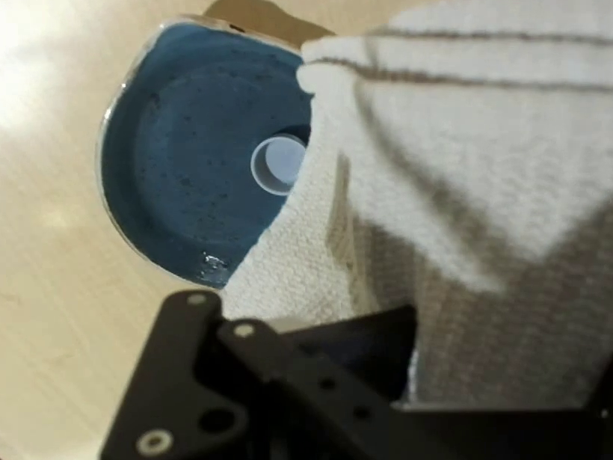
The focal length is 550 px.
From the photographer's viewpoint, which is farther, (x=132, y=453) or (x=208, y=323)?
(x=208, y=323)

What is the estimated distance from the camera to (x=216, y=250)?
0.426 metres

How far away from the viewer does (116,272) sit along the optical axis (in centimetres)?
43.6

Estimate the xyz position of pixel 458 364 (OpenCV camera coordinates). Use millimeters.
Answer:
(36, 32, 128)

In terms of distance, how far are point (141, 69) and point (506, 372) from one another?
0.281m

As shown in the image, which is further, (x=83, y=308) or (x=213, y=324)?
(x=83, y=308)

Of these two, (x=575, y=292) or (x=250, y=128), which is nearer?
(x=575, y=292)

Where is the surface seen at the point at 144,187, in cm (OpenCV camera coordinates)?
(-11.6, -3.1, 39.6)

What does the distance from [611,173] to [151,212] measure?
34.1 cm

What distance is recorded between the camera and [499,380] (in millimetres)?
125

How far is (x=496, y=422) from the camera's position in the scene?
95mm

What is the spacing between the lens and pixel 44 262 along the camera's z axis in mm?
426

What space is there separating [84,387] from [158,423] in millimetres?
450

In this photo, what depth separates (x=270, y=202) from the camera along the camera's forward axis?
1.359ft

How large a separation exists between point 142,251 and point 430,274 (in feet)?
0.975

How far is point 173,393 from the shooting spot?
3.70 inches

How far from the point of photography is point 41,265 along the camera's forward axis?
426mm

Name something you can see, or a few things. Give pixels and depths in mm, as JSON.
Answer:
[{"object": "bowl", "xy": [197, 158], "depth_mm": 391}, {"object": "cloth", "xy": [510, 151], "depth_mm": 122}]
